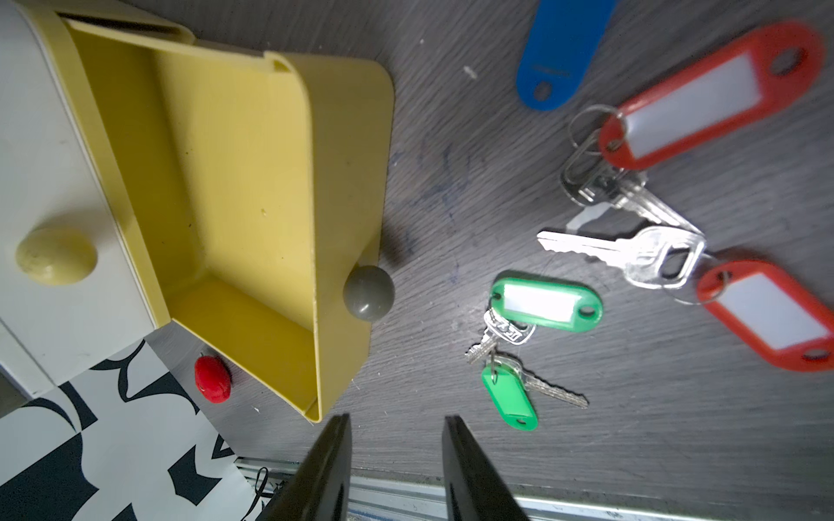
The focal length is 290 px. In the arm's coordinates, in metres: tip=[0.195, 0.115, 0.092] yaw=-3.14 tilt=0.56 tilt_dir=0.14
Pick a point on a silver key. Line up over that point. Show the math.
Silver key: pixel (534, 384)
Spot straight below the gripper: (486, 293)
Offset right in the image ≈ 0.034 m
Offset up in the image ≈ -0.048 m
Image right, in the arm's axes = (cos(yaw), sin(yaw)) = (cos(-3.14), sin(-3.14)) = (-1.000, -0.002)
Image up, in the arm's axes = (-sin(yaw), cos(yaw)) = (0.002, -1.000)
Move = offset right × image right + offset up × image up = 0.034 × (-1.000, -0.002) + (-0.048) × (0.002, -1.000) = (-0.034, 0.048) m
Target = tip + move = (0.195, 0.115) + (-0.034, 0.048) = (0.161, 0.163) m
Distance to move = √((-0.034)² + 0.048²) = 0.059 m
Lined up to begin with (within 0.02 m)? 0.059 ≥ 0.02, so no
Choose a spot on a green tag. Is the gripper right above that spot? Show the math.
Green tag: pixel (551, 305)
Spot straight below the gripper: (486, 293)
Offset right in the image ≈ 0.030 m
Offset up in the image ≈ 0.005 m, after correcting for the viewing angle (in raw pixels, the point is below the landing spot)
Image right, in the arm's axes = (cos(yaw), sin(yaw)) = (cos(-3.14), sin(-3.14)) = (-1.000, -0.002)
Image up, in the arm's axes = (-sin(yaw), cos(yaw)) = (0.002, -1.000)
Move = offset right × image right + offset up × image up = 0.030 × (-1.000, -0.002) + 0.005 × (0.002, -1.000) = (-0.030, -0.005) m
Target = tip + move = (0.195, 0.115) + (-0.030, -0.005) = (0.165, 0.110) m
Distance to move = √((-0.030)² + (-0.005)²) = 0.030 m
Lined up (within 0.02 m)? 0.030 ≥ 0.02, so no
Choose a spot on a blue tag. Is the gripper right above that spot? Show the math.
Blue tag: pixel (569, 24)
Spot straight below the gripper: (486, 293)
Offset right in the image ≈ 0.011 m
Offset up in the image ≈ 0.106 m
Image right, in the arm's axes = (cos(yaw), sin(yaw)) = (cos(-3.14), sin(-3.14)) = (-1.000, -0.002)
Image up, in the arm's axes = (-sin(yaw), cos(yaw)) = (0.002, -1.000)
Move = offset right × image right + offset up × image up = 0.011 × (-1.000, -0.002) + 0.106 × (0.002, -1.000) = (-0.011, -0.106) m
Target = tip + move = (0.195, 0.115) + (-0.011, -0.106) = (0.184, 0.009) m
Distance to move = √((-0.011)² + (-0.106)²) = 0.107 m
Lined up (within 0.02 m)? 0.107 ≥ 0.02, so no
